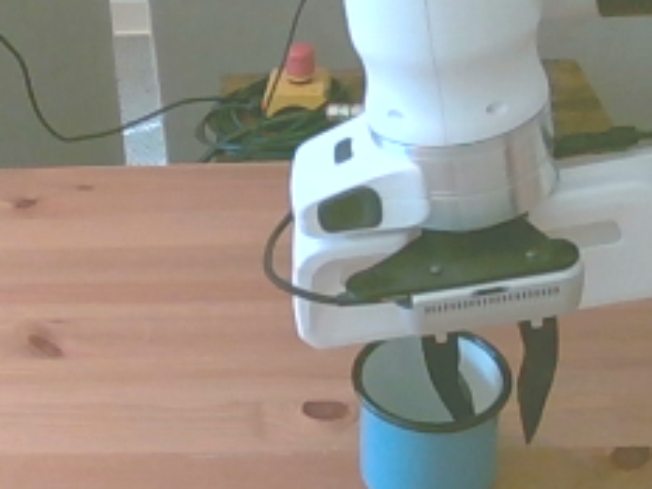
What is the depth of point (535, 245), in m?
0.545
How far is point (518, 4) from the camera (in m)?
0.459
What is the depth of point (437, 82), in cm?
47.3
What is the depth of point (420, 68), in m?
0.469
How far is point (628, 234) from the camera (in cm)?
53.7
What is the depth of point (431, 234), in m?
0.535
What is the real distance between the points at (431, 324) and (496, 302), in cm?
3.5
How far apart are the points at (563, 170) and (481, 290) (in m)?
0.074
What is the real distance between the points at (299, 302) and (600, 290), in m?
0.153
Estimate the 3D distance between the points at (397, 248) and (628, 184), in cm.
11.5
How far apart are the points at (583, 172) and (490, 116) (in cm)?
7.9
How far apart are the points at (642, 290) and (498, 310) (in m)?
0.072
